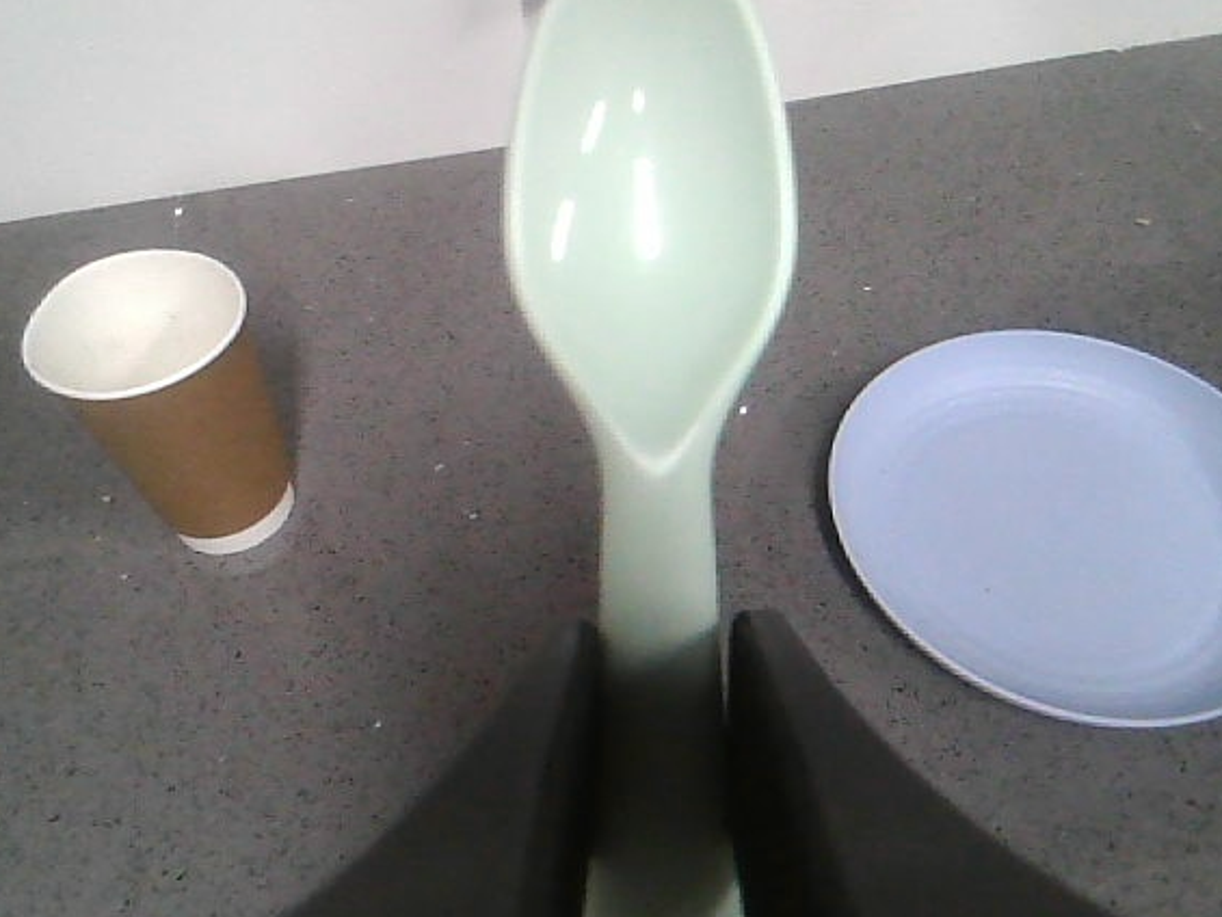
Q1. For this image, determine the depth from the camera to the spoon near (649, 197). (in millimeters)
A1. The depth is 137mm.

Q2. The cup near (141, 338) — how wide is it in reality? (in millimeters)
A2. 79mm wide.

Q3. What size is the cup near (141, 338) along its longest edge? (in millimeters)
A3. Probably 142mm.

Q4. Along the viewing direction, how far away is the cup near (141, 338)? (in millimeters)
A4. That's 482mm.

